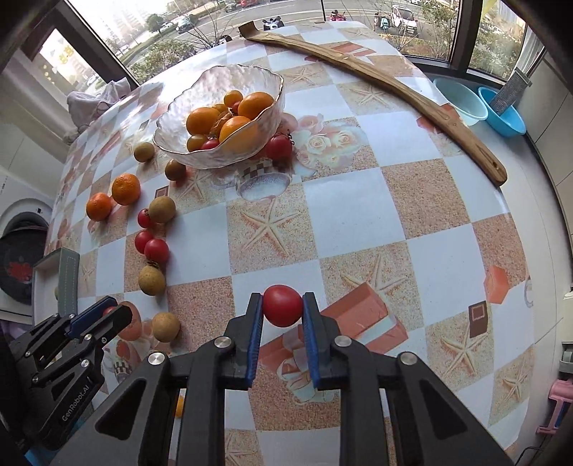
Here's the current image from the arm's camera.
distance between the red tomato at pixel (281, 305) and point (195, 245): 10.6cm
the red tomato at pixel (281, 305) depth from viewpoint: 10.7cm
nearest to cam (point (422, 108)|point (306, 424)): point (306, 424)
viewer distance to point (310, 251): 15.4cm
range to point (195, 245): 17.7cm
